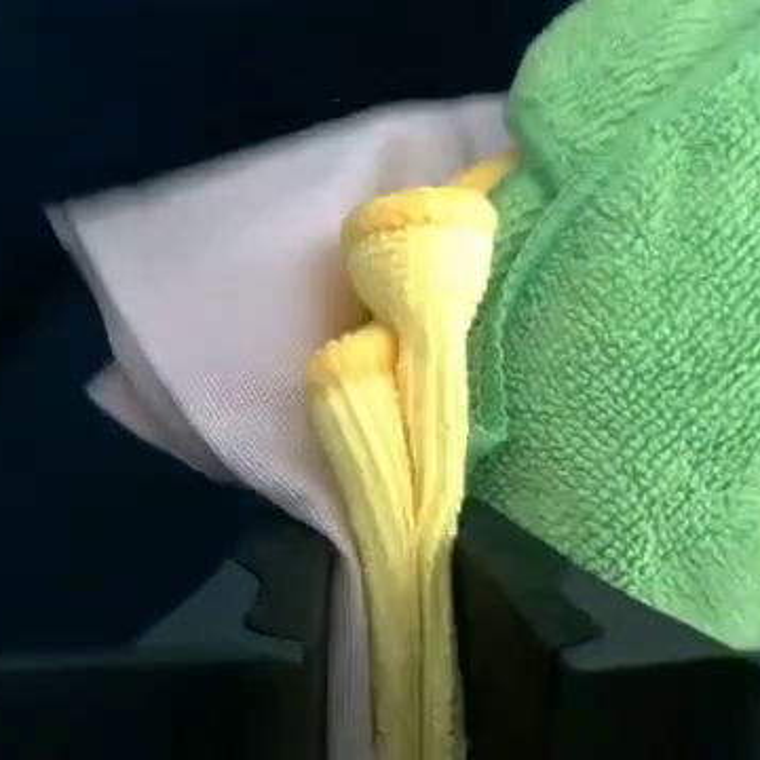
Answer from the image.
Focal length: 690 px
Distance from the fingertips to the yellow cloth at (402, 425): 1.0 inches.
